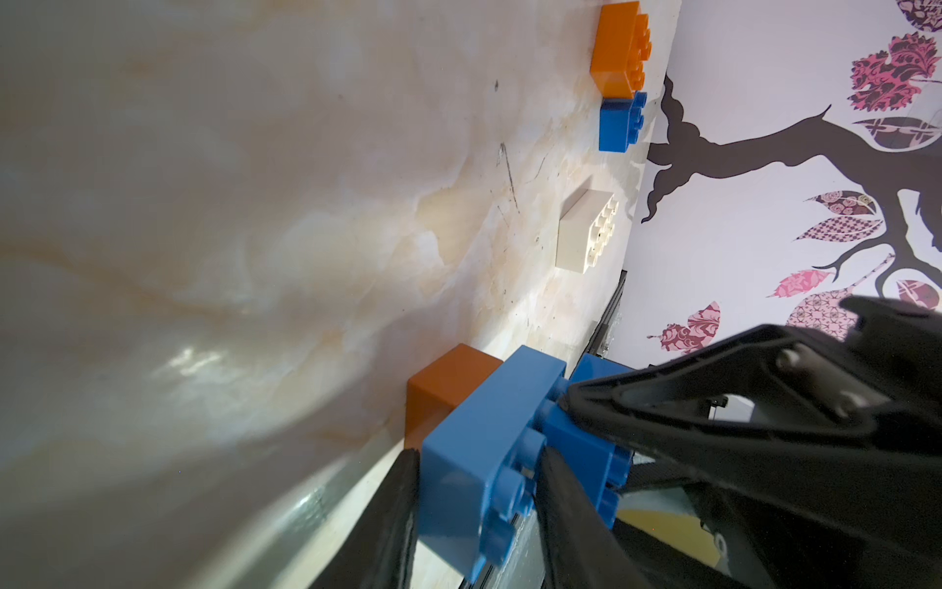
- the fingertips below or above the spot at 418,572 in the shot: above
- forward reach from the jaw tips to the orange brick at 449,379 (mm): 17
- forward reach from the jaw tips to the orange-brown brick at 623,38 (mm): 152
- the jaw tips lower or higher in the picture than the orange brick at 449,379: lower
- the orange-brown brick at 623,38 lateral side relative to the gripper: right
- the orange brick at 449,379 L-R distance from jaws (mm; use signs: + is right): -8
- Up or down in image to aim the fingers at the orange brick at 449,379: up
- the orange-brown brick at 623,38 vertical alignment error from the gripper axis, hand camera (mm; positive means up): 118
